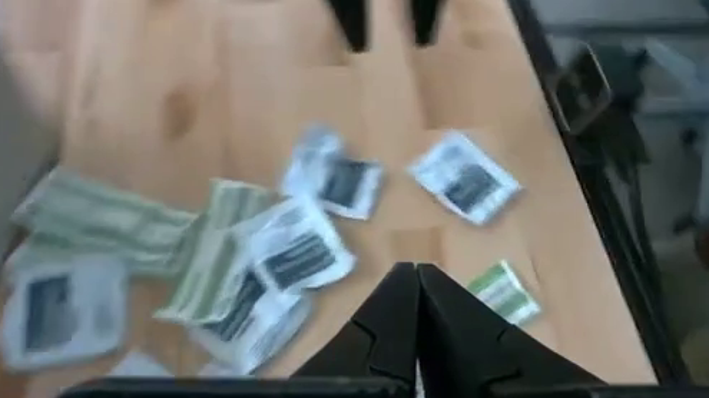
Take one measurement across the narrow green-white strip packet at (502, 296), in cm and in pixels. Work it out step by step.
Physical size ~ 3.4 cm
Opposite edges: (485, 273), (522, 322)
Apparent size = sqrt((522 - 485)**2 + (322 - 273)**2) = 61 px
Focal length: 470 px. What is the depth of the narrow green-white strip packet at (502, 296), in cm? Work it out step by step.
Depth = focal length * physical size / apparent size = 470 * 3.4 / 61 = 26.2 cm
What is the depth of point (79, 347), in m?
0.220
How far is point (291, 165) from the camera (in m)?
0.283
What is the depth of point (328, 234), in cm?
26.2
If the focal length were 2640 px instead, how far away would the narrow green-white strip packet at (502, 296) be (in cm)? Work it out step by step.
Depth = focal length * physical size / apparent size = 2640 * 3.4 / 61 = 147.1 cm
